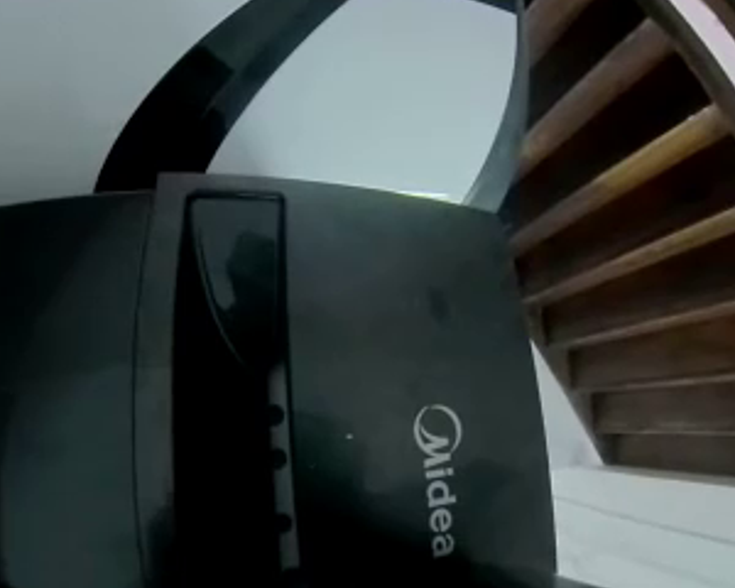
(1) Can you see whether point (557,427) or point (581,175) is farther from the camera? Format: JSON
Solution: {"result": "point (557,427)"}
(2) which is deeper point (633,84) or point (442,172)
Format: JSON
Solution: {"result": "point (633,84)"}
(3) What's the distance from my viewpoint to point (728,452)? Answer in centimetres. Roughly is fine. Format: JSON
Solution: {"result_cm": 114}
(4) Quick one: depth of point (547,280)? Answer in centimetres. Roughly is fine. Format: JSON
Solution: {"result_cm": 168}
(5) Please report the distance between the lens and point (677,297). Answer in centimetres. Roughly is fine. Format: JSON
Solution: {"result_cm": 117}
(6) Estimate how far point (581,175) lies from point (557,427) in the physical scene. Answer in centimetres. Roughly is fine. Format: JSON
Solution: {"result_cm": 139}
